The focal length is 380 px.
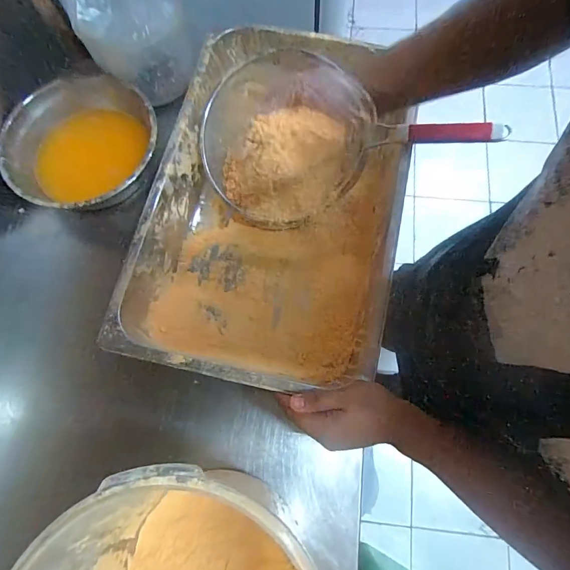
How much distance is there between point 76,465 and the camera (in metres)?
0.651

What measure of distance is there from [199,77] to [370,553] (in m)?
1.394

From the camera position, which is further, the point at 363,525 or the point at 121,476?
the point at 363,525

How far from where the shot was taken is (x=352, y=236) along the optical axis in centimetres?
58.4

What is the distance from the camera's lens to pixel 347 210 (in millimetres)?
614

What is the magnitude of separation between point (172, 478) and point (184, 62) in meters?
0.634

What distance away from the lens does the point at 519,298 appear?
0.935 ft

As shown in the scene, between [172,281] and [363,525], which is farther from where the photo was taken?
[363,525]

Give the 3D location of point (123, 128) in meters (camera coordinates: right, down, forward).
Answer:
(-0.261, -0.251, 0.625)

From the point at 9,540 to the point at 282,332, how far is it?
1.692ft

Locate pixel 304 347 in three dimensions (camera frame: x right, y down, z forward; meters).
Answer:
(0.028, 0.092, 0.546)

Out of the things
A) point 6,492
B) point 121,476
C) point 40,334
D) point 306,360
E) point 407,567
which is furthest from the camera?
point 407,567

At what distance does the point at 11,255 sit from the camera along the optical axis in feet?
2.121

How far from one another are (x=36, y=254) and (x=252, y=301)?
399 mm

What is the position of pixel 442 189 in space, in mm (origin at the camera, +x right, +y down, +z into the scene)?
(291, -175, 704)

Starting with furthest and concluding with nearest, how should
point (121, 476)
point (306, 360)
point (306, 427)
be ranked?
point (306, 360)
point (306, 427)
point (121, 476)

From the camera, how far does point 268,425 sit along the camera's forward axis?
564 mm

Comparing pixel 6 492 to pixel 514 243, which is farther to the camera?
pixel 6 492

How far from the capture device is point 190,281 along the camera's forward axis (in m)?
0.584

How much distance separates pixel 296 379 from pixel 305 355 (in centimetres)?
3.8

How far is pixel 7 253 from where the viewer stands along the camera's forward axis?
25.28 inches

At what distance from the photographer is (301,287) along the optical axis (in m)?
0.577

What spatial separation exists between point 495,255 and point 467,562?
137.2 cm
